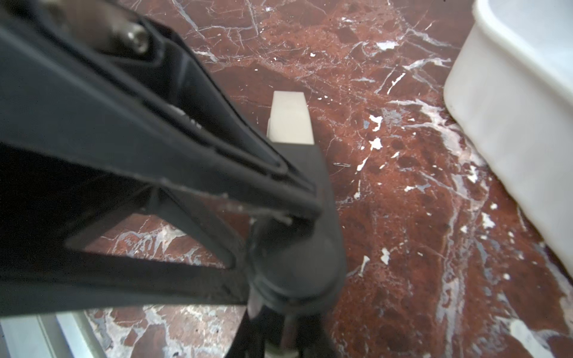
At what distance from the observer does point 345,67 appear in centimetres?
20.8

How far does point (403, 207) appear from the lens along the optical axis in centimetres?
13.8

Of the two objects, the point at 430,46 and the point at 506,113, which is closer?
the point at 506,113

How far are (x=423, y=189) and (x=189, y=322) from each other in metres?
0.175

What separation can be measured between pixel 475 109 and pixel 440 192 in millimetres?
57

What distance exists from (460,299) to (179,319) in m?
0.164

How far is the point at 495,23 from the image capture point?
11.0cm

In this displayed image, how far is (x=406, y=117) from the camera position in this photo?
17.0 centimetres

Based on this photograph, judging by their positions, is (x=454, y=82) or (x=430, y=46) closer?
(x=454, y=82)

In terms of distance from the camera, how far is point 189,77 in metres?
0.072

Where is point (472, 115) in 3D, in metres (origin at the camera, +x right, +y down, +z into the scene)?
(0.133, -0.042, 0.138)

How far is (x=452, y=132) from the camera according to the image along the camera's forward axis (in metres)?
0.158

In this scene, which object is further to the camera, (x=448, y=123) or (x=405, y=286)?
(x=448, y=123)

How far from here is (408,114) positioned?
17.1cm

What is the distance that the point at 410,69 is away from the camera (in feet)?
0.636

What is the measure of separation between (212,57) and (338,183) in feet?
0.708

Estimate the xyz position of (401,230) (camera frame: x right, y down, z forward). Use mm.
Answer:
(80, 30, 131)
